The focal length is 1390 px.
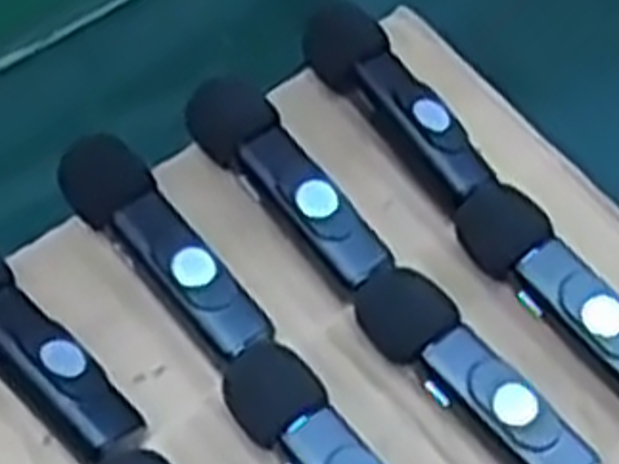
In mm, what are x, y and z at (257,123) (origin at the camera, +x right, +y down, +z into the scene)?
(-13, -26, 338)

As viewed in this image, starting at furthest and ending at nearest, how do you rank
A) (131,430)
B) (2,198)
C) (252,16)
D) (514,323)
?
(252,16) → (2,198) → (514,323) → (131,430)

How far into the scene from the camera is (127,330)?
32.2 centimetres

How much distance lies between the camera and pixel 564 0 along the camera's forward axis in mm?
405

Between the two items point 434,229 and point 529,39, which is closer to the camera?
point 434,229

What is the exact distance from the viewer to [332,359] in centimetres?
32.4

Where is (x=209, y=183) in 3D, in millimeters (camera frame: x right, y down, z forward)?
(-24, -12, 342)

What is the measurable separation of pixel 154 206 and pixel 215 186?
22mm

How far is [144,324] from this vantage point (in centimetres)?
32.2

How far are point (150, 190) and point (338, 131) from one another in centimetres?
5.7

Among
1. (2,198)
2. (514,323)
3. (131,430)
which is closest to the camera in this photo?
(131,430)

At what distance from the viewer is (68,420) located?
29.5cm

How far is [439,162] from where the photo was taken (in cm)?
33.5

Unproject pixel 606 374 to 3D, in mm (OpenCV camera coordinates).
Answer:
(68, 33, 315)

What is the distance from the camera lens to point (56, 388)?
29.6 cm

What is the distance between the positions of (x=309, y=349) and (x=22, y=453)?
0.227 feet

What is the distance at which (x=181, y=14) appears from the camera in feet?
1.331

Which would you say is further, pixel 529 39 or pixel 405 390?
pixel 529 39

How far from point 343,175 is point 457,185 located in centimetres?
3.4

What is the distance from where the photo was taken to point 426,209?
342 millimetres

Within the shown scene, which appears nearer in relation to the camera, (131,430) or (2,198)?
(131,430)

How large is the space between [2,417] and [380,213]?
0.105m

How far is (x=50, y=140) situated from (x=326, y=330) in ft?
0.328
